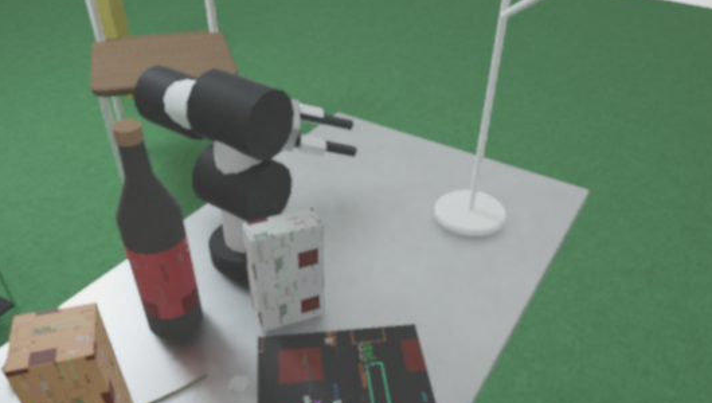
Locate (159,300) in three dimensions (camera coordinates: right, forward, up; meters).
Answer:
(-0.251, 0.760, -0.127)

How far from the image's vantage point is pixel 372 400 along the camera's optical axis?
0.70m

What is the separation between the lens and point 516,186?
1.13 metres

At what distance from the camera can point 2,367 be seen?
0.73 meters

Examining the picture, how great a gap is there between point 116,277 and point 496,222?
0.61m

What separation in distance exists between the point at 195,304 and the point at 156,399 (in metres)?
0.14

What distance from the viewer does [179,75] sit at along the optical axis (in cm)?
97.7

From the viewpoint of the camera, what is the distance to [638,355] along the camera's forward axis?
5.194 ft

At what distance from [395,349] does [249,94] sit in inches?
14.91

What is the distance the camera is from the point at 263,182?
825 millimetres

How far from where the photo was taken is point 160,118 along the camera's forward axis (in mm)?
978

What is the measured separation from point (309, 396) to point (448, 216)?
431 mm

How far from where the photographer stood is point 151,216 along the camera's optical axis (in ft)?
2.28

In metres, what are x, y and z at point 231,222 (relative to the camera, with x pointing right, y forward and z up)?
(-0.180, 0.871, -0.031)
